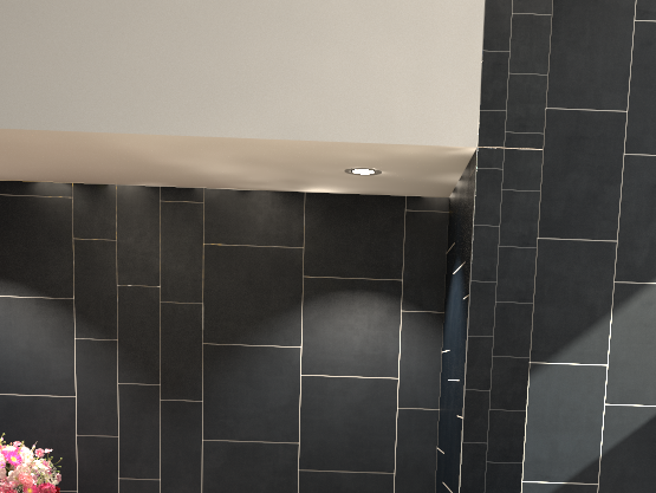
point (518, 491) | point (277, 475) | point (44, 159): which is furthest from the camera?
point (277, 475)

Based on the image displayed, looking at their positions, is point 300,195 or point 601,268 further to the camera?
point 300,195

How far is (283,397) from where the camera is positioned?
6093mm

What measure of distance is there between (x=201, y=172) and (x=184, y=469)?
169cm

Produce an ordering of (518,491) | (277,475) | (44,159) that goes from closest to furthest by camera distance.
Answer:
(518,491), (44,159), (277,475)

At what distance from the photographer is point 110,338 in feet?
20.2

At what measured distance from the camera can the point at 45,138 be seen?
203 inches

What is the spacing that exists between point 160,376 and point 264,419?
2.16 ft

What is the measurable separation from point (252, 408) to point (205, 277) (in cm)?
80

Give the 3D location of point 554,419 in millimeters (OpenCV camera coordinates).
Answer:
(1068, 776, 4774)

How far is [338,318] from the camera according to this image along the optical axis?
6.14 m

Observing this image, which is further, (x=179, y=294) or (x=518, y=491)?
(x=179, y=294)

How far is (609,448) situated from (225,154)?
7.64ft

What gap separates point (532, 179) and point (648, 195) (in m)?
0.53

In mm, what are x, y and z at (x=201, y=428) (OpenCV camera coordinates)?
(-760, 1045, 6083)

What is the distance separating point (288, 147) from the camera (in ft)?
16.7

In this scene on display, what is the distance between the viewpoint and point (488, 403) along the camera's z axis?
4788 mm

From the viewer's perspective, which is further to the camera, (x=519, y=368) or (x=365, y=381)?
(x=365, y=381)

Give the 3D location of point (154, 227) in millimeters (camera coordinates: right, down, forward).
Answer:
(-999, -94, 6225)

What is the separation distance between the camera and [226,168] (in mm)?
5659

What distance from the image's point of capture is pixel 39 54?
5016 millimetres

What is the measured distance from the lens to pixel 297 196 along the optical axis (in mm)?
6230

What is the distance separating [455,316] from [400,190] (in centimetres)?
96
